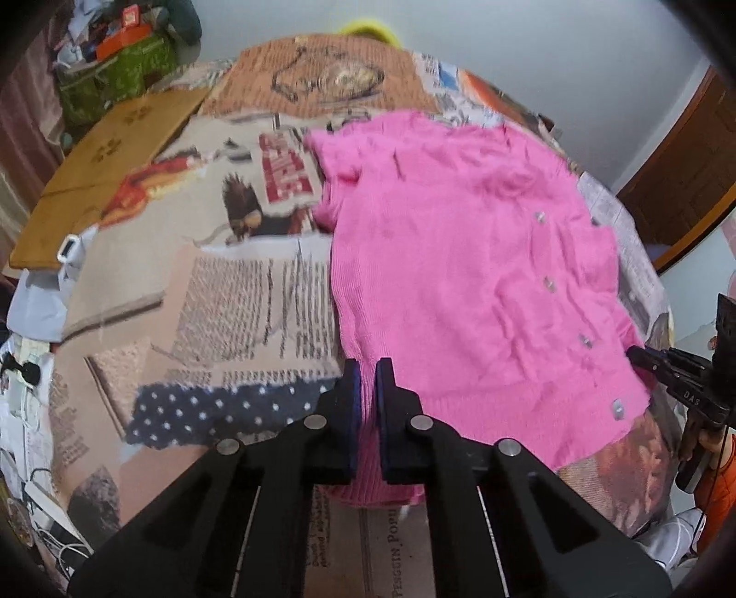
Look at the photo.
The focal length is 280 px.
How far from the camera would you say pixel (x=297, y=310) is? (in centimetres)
I'd estimate 16.6 cm.
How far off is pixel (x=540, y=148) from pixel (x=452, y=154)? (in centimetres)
Estimated: 22.2 cm.
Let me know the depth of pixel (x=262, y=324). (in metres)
Its depth is about 0.162 m.
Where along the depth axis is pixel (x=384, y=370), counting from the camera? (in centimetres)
Depth: 11.0 cm.
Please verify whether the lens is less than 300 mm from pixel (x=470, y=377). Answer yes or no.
yes
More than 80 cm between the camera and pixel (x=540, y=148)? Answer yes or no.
no
